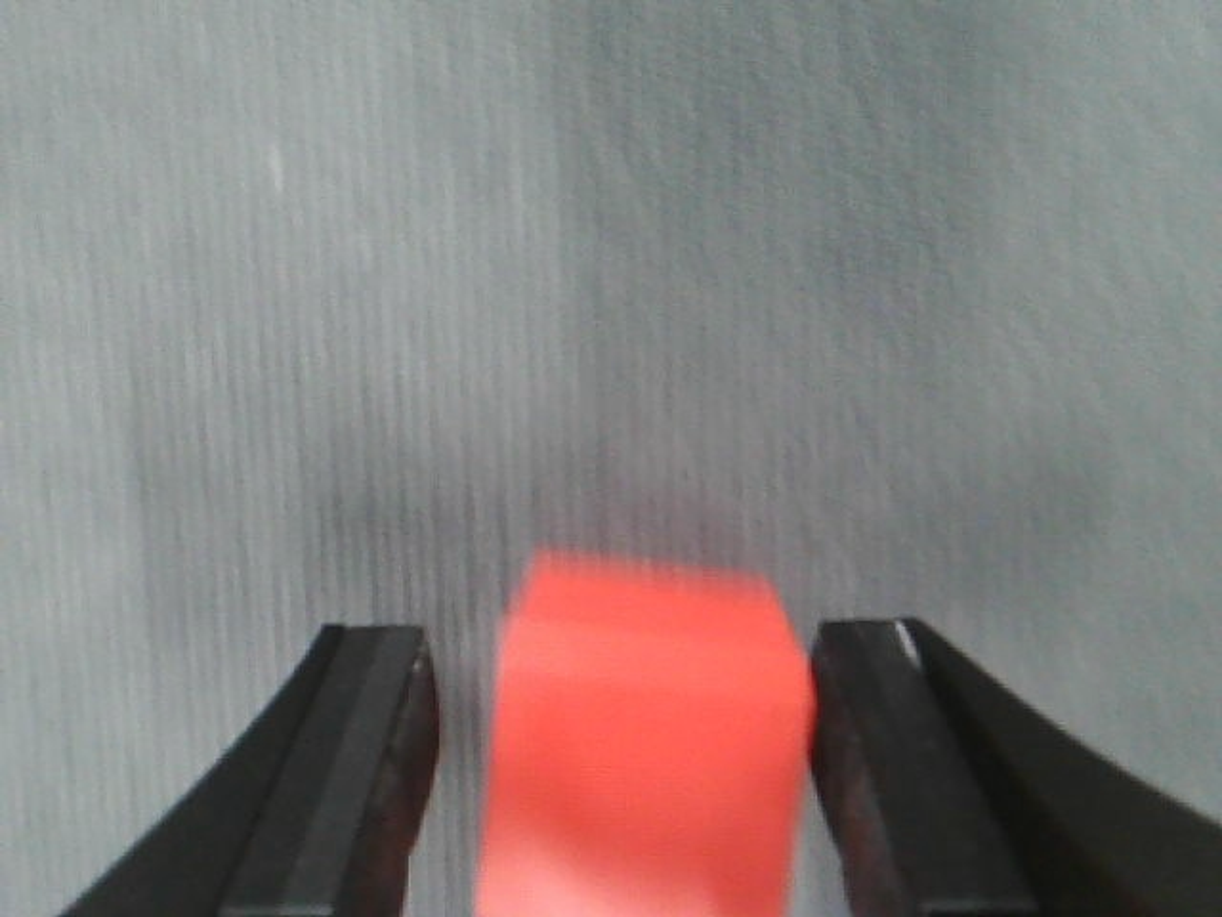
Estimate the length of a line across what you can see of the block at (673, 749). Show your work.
Physical span ≈ 3.3 cm
Opposite edges: (492, 733), (802, 762)
Span in pixels = √((802 − 492)² + (762 − 733)²) = 311 px
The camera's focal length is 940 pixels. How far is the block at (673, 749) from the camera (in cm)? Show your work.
Depth = focal length × physical span ÷ span in pixels = 940 × 3.3 ÷ 311 = 10.0 cm
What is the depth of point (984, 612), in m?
0.129
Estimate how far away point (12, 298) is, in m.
0.130
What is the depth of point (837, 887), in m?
0.135
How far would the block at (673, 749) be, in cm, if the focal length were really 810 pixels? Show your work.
Depth = focal length × physical span ÷ span in pixels = 810 × 3.3 ÷ 311 = 8.6 cm
